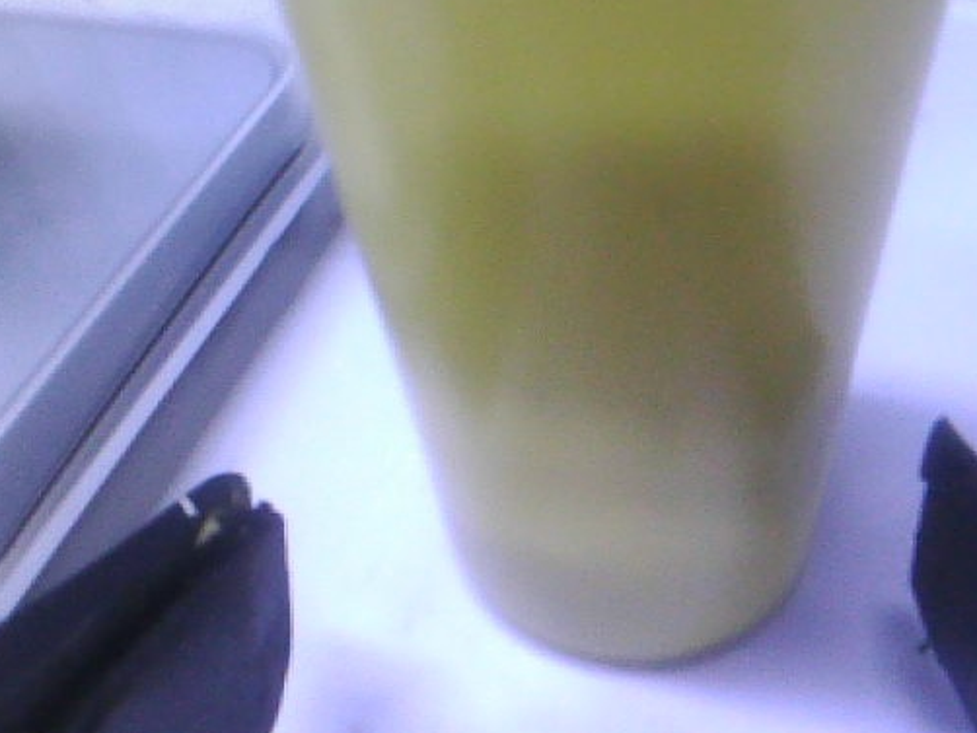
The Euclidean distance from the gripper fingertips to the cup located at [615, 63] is 7 centimetres.
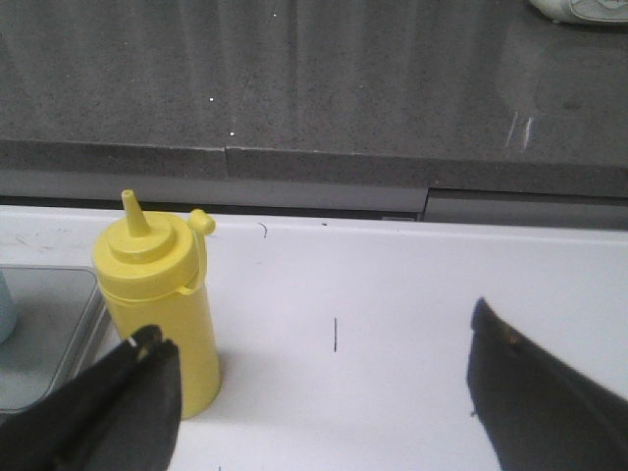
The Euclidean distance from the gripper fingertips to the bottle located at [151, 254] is 18 centimetres.
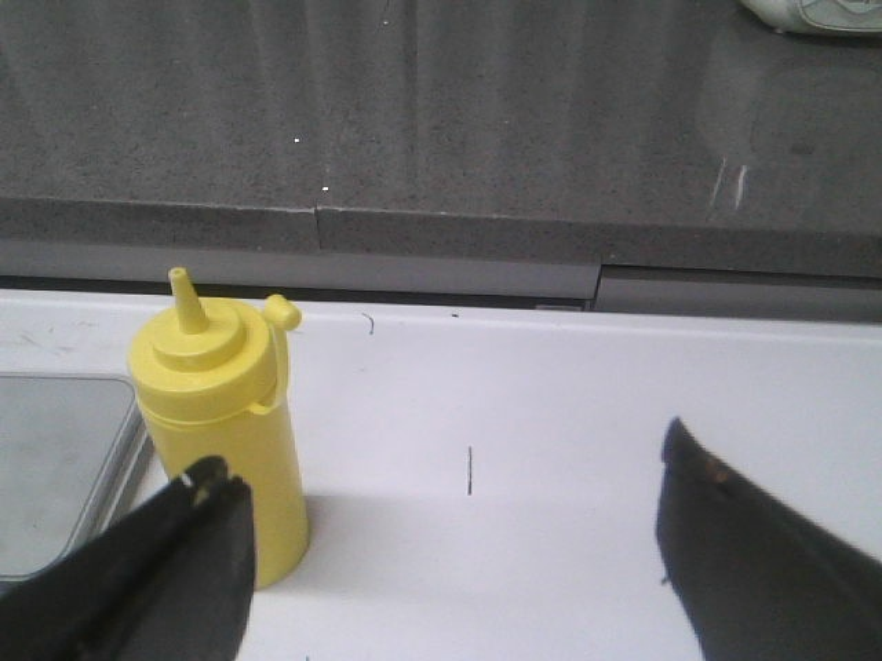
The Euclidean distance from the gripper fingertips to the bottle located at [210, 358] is 19 centimetres.
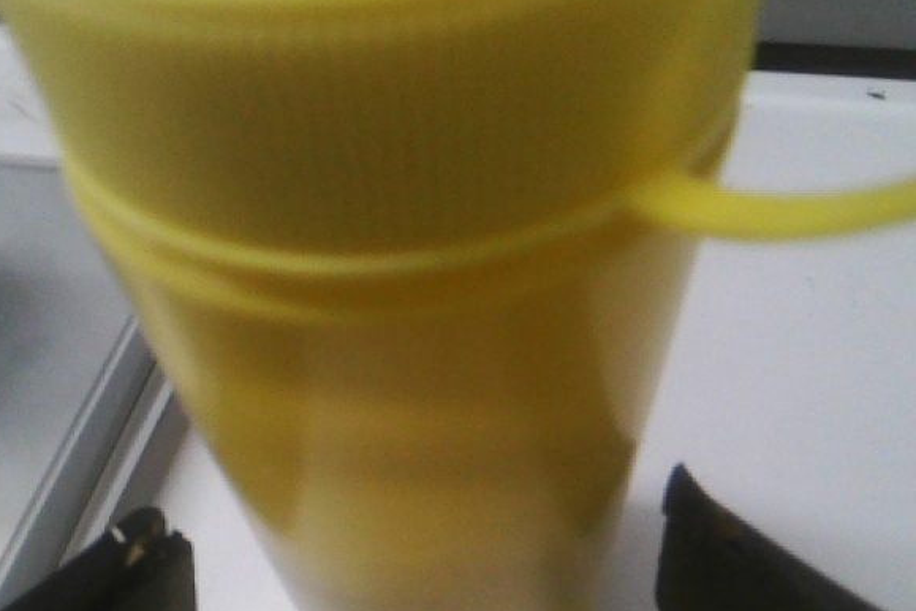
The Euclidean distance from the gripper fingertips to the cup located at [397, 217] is 7 centimetres.
